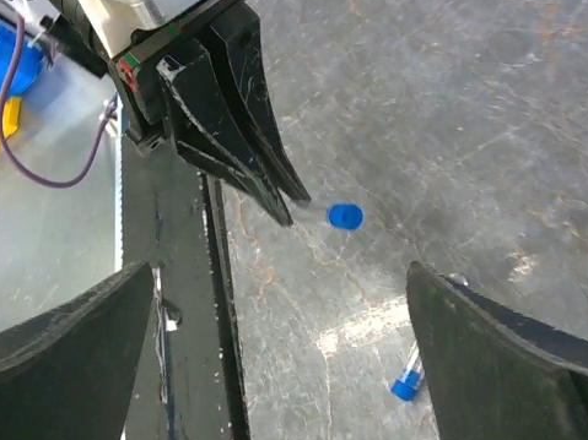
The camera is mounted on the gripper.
So how far is the spot at pixel x=512, y=110 from the spot at pixel x=34, y=392 in inches? No need to be exact. Format: JSON
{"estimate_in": 13}
What is the depth value of the spot at pixel x=136, y=22 in inches? No need to be exact. Format: JSON
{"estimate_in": 6}
From the camera's point of view, is the spot at pixel x=139, y=261 more than 10 inches away? Format: JSON
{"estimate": true}
